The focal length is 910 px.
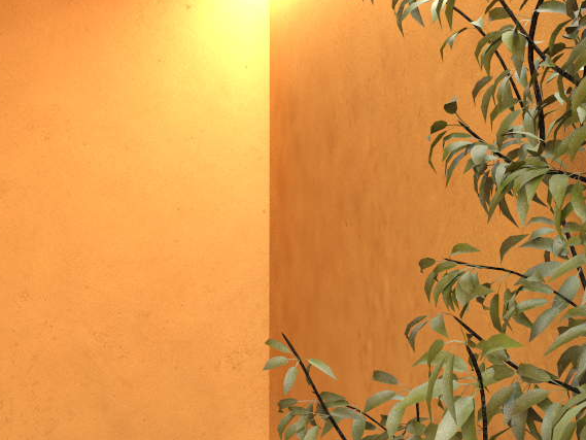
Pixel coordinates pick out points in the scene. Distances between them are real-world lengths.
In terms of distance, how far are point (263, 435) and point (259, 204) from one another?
1.17m

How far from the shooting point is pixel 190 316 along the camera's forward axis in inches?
180

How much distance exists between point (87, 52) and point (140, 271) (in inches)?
42.7

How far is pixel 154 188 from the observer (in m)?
4.51

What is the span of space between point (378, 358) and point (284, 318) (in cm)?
136

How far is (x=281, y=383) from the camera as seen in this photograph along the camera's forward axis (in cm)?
440

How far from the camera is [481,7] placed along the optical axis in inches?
87.6

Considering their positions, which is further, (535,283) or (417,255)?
(417,255)

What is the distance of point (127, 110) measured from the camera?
4.47 meters

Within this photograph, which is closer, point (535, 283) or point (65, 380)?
point (535, 283)

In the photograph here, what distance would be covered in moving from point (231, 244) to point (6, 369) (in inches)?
47.3

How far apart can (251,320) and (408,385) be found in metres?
1.98

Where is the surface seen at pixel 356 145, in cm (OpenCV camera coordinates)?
(23, -26, 322)

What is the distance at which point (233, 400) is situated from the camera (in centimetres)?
464

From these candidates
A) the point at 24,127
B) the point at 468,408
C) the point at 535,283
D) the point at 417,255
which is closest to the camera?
the point at 468,408

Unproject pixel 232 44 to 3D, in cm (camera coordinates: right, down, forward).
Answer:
(-30, -88, 458)

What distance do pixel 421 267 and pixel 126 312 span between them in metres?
2.99

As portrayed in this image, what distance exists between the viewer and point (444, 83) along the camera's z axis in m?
2.46

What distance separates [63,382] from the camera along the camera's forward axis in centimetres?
444

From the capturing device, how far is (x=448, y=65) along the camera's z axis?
7.96ft

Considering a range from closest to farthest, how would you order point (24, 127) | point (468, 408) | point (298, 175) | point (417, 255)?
point (468, 408) < point (417, 255) < point (298, 175) < point (24, 127)

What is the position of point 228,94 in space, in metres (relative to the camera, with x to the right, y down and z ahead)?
(-0.32, -0.63, 4.58)

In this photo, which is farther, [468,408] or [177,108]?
[177,108]
